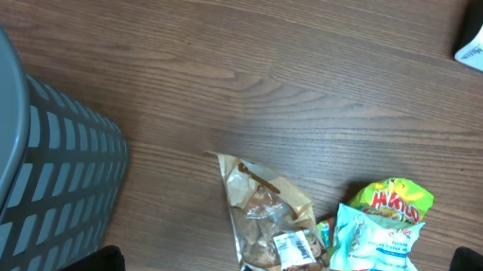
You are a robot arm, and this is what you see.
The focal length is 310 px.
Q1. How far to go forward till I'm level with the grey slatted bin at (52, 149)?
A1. around 11.8 centimeters

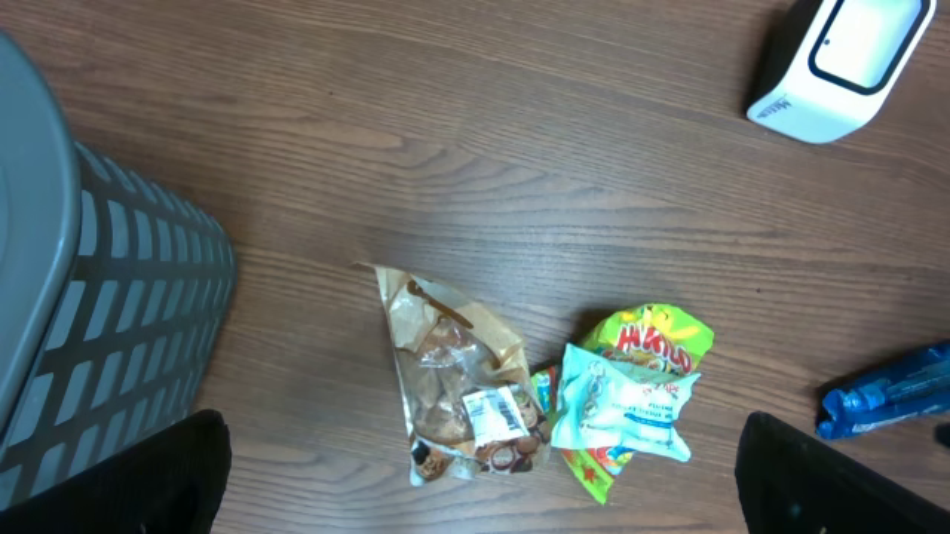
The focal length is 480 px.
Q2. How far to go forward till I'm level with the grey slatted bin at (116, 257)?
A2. around 10.9 centimeters

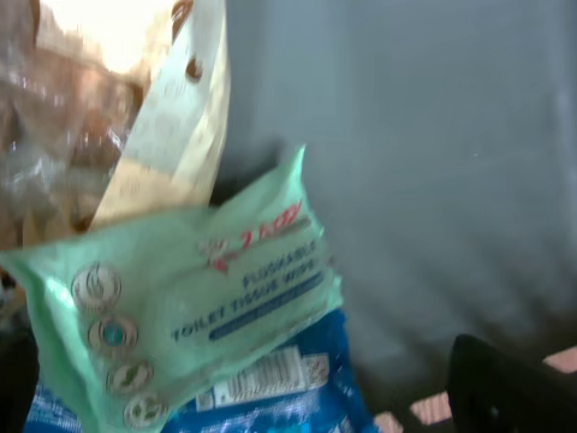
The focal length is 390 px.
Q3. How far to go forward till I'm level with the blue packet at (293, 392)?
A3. around 3.7 centimeters

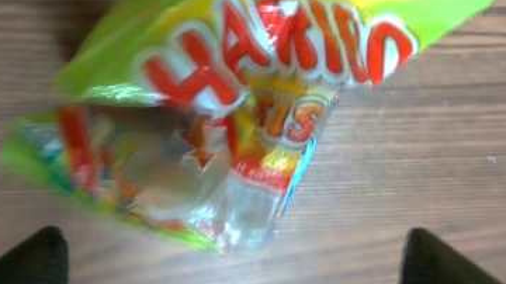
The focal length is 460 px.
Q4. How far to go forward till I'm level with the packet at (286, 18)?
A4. around 4.3 centimeters

